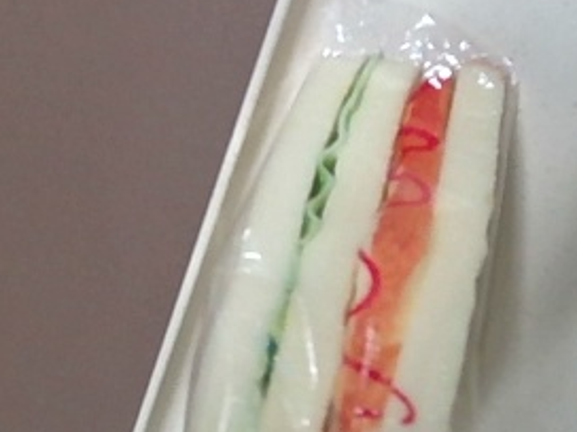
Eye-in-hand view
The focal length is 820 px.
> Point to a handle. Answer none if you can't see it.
none
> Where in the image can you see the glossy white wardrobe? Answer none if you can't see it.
none
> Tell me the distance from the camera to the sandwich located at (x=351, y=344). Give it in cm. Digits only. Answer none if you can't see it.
15.4
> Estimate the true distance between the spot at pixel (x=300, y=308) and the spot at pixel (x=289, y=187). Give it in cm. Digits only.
2.6
